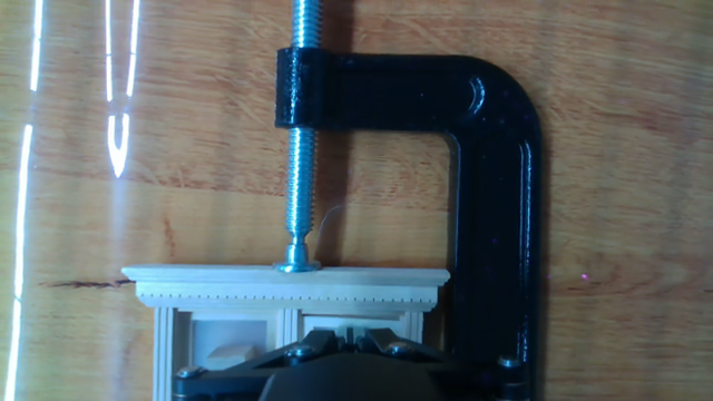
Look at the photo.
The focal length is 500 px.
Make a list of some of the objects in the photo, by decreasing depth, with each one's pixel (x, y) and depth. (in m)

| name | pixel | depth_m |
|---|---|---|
| white miniature cabinet | [210, 316] | 0.266 |
| black C-clamp | [494, 128] | 0.254 |

